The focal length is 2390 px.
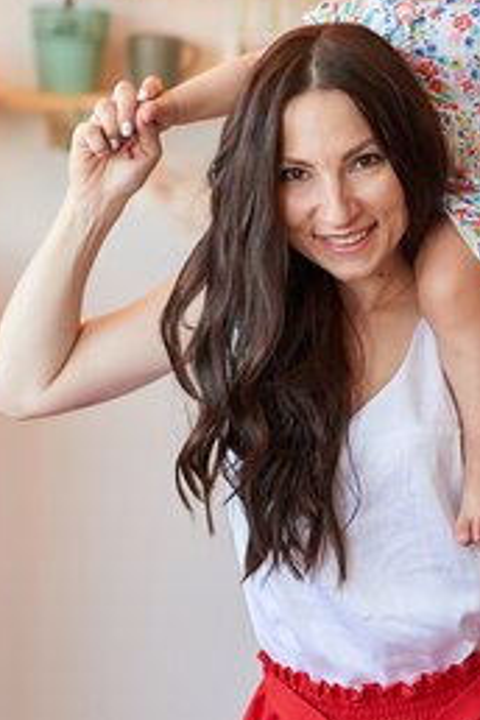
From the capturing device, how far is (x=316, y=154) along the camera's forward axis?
211 centimetres

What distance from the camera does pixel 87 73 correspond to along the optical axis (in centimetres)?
401

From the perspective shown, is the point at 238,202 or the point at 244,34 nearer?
the point at 238,202

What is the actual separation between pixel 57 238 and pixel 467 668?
0.55 m

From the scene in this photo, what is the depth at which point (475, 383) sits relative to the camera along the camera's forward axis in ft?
7.33

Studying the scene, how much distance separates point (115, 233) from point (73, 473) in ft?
1.41

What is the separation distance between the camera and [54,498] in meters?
4.25

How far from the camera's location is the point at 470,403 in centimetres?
224

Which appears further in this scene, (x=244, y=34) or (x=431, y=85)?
(x=244, y=34)

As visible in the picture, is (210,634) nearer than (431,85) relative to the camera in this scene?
No

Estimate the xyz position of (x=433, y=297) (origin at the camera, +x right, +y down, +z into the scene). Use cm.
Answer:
(18, -6, 223)

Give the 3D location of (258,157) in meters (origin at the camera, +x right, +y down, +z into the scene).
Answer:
(0.02, -0.18, 2.12)

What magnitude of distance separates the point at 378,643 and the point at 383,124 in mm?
480

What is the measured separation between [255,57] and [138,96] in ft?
0.39

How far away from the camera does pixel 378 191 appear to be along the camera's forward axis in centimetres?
213

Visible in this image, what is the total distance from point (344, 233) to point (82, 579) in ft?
7.40

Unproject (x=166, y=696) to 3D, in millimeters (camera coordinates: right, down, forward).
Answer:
(-133, 607, 4375)

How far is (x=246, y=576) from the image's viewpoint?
2228 mm

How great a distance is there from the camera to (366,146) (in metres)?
2.13

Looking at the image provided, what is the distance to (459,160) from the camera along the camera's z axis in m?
2.29

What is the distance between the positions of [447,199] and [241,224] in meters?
0.24
